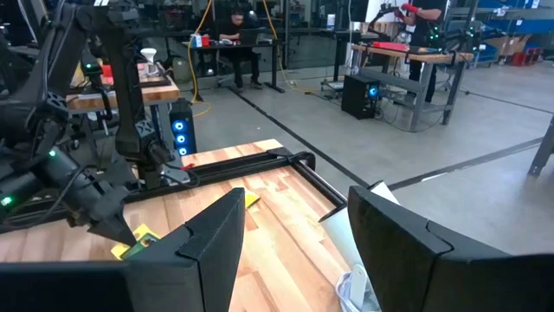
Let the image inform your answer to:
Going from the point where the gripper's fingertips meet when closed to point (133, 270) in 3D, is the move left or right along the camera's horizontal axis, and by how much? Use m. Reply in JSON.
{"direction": "left", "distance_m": 0.029}

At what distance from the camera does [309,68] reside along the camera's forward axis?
17.948ft

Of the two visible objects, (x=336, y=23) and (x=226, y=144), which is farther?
(x=336, y=23)

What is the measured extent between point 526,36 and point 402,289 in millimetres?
7603

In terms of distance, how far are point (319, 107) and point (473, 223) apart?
8.201 feet

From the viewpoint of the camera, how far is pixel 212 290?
0.068 m

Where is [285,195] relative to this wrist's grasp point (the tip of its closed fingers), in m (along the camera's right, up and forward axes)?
(0.013, -0.081, 0.567)

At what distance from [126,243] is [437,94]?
4328mm

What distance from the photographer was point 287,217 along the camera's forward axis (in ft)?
1.981

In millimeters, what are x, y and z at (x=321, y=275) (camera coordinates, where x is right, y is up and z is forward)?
(77, -203, 470)

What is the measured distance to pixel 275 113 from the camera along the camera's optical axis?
149.70 inches

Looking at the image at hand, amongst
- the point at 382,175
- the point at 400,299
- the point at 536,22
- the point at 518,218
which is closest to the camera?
the point at 400,299

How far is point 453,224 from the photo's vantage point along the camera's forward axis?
1.838m

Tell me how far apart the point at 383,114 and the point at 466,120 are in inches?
40.53

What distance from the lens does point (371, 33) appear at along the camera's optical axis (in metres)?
3.643

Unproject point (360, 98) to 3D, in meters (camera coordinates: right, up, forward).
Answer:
(1.049, 0.683, 3.477)

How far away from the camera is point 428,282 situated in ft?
0.199

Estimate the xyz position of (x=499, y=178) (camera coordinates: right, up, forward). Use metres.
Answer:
(1.869, -0.204, 2.332)

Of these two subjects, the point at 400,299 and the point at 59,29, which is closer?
the point at 400,299

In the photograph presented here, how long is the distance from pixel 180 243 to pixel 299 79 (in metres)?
5.467

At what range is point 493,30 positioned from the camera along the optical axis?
516.6 centimetres

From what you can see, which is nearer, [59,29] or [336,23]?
[59,29]

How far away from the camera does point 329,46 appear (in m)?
5.265

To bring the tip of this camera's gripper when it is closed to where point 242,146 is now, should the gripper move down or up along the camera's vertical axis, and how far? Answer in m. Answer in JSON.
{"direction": "up", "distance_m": 0.040}

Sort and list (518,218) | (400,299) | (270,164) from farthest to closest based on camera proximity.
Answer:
1. (518,218)
2. (270,164)
3. (400,299)

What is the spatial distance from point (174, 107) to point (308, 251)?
83.41 inches

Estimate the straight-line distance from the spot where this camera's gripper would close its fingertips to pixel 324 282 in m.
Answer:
0.403
